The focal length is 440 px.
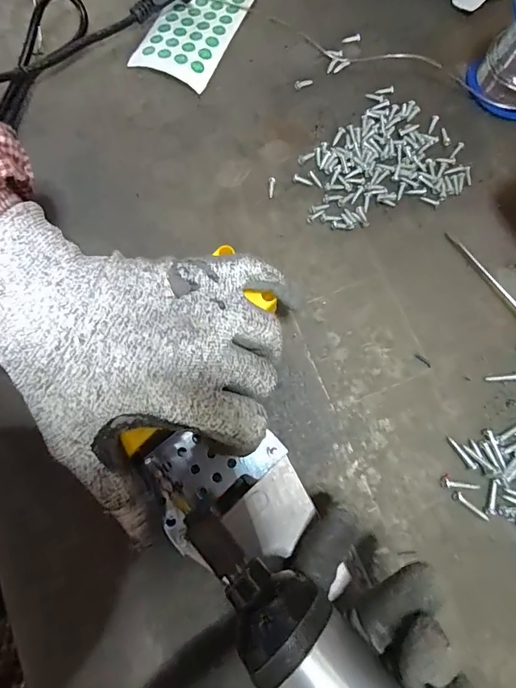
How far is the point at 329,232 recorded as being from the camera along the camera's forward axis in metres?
0.291

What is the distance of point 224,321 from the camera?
0.206 meters

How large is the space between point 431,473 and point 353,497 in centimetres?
4.9

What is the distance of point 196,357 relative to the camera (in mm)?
195

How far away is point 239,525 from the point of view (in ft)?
0.782

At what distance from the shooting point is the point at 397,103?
304 millimetres

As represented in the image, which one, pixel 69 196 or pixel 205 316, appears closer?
pixel 205 316

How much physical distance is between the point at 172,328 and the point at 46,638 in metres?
0.182

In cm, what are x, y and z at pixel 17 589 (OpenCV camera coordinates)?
(-13.0, 12.9, 26.0)

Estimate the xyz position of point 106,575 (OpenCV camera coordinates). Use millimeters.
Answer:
(-83, 123, 260)

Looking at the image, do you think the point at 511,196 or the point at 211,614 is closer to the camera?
the point at 211,614

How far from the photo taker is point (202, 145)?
295 millimetres

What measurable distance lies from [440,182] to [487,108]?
77mm

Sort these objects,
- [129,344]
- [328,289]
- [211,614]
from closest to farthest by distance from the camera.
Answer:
[129,344], [211,614], [328,289]

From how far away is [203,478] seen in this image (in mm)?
238

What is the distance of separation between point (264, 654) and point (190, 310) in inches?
5.37

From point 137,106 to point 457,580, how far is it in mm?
356

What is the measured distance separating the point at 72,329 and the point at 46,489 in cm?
12.5

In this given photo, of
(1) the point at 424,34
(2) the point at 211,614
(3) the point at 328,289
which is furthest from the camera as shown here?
(1) the point at 424,34

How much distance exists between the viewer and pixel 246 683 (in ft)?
0.675

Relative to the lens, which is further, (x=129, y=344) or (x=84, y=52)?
(x=84, y=52)

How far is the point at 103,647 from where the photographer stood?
0.810 ft

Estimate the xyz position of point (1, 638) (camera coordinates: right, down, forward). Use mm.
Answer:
(-191, 214, 363)
